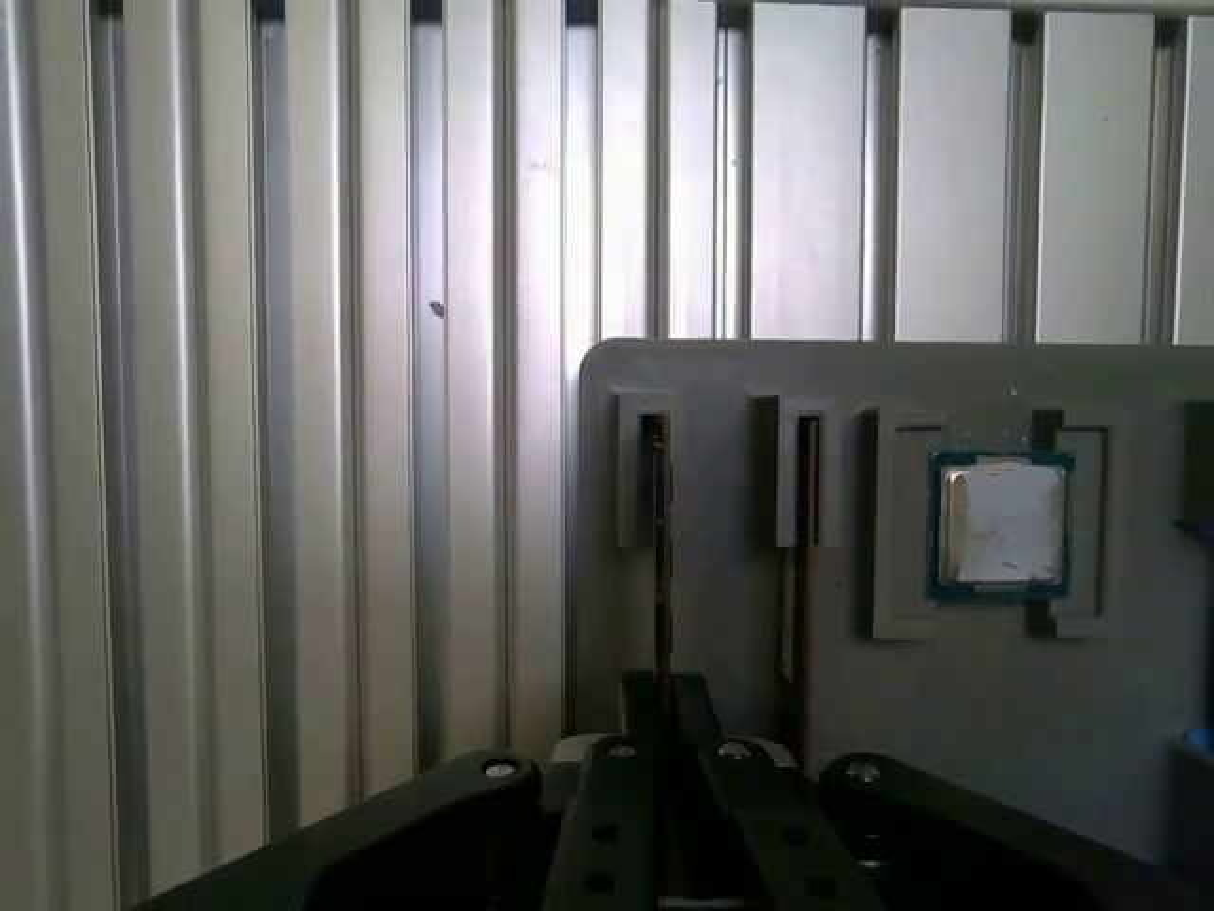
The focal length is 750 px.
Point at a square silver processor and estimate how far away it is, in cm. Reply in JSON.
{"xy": [1000, 503], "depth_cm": 18.2}
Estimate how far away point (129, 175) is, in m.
0.19
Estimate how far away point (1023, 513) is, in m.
0.18
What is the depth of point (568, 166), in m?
0.19
